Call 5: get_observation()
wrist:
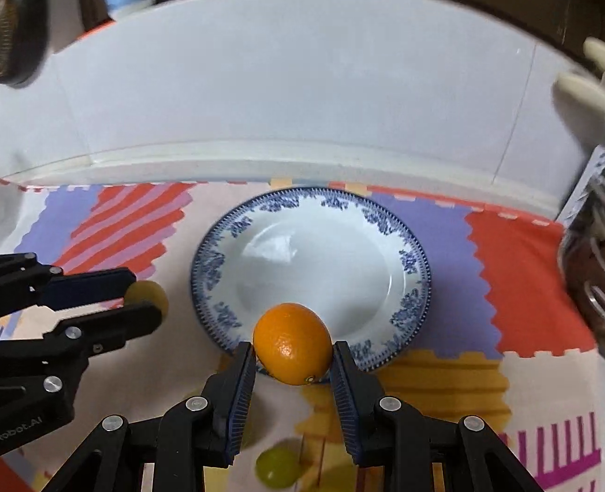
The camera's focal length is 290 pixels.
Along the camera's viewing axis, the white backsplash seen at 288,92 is 27.6 centimeters out.
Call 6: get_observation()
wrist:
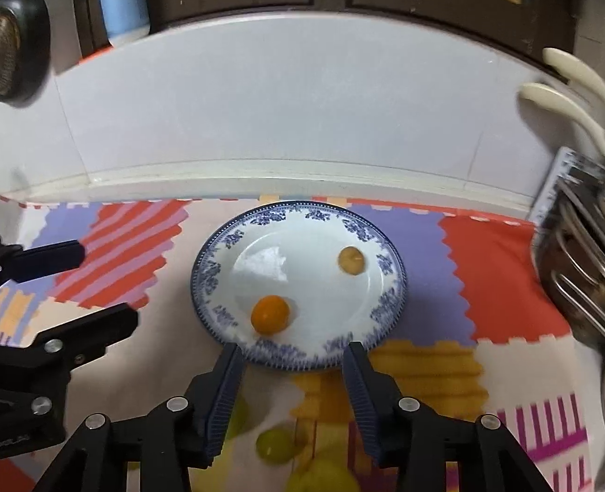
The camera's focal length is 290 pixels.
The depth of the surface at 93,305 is 26.4 centimeters.
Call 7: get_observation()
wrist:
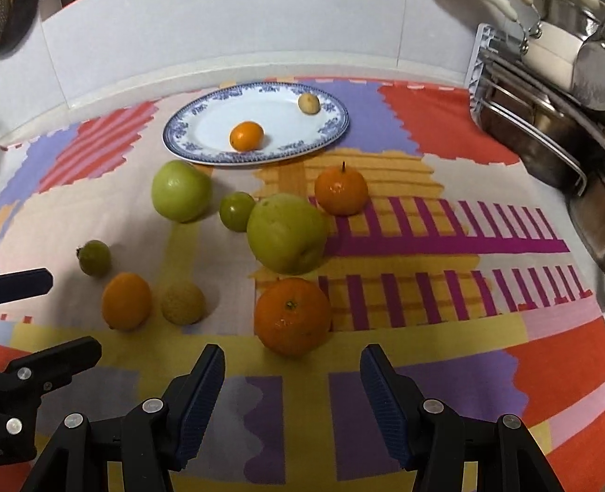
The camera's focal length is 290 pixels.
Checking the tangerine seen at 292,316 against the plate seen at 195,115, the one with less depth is the tangerine.
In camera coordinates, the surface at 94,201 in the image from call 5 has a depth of 35.1 centimeters.
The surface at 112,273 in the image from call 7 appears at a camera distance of 18.9 centimeters.
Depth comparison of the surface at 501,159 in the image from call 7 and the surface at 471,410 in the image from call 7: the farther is the surface at 501,159 in the image from call 7.
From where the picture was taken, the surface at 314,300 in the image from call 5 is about 24.2 centimeters away.
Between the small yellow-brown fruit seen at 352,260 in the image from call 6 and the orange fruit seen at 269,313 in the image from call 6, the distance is 10.6 centimeters.
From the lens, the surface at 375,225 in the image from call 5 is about 29.6 centimeters away.
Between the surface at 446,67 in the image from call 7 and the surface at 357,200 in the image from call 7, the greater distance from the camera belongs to the surface at 446,67 in the image from call 7.
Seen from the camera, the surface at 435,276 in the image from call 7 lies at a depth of 19.1 centimeters.
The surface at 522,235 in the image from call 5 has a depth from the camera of 29.4 centimeters.
